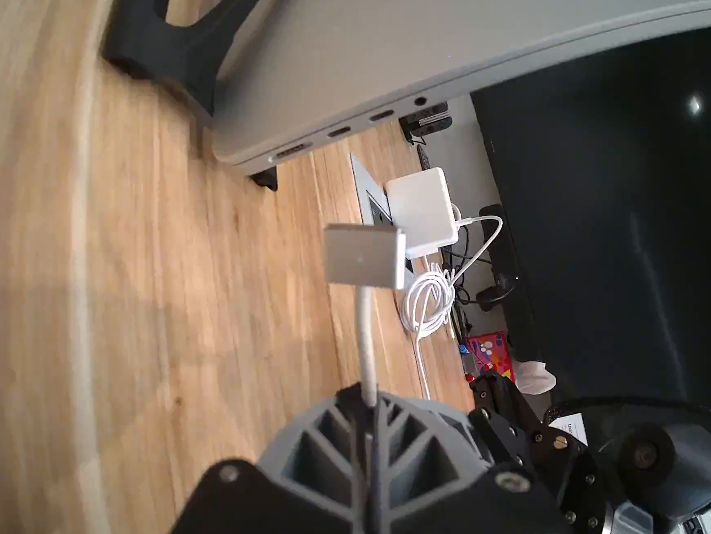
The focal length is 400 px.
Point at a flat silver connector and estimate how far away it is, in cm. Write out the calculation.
Position in the image: (365, 262)
Endpoints: (325, 255), (404, 258)
Span in pixels = sqrt((404 - 325)**2 + (258 - 255)**2) = 79 px
Physical span ~ 2.1 cm
Distance = focal length * physical span / span in pixels = 400 * 2.1 / 79 = 10.6 cm
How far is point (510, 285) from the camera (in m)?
1.11
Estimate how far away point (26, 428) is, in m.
0.07
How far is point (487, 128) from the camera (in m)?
1.20
